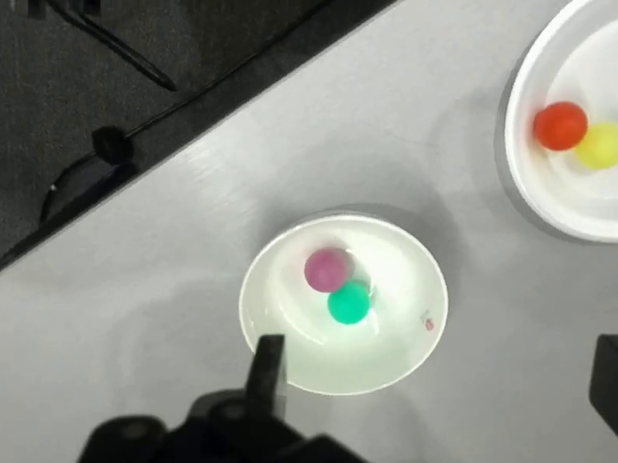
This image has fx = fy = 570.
Q: Before I do anything, I need to know how wide the pink ball located at (327,269) is. Answer in m. Roughly is fine. Leave out the unit.
A: 0.04
Q: need width of the green ball located at (348,302)
Answer in m. Roughly is fine. Leave out the unit.
A: 0.04
Q: What distance is the yellow ball located at (601,146) from the camera at? Answer in m. Roughly is fine. Leave out the unit.
A: 0.47
Q: Which is at less depth: the green ball located at (348,302) or the orange-red ball located at (559,125)?
A: orange-red ball
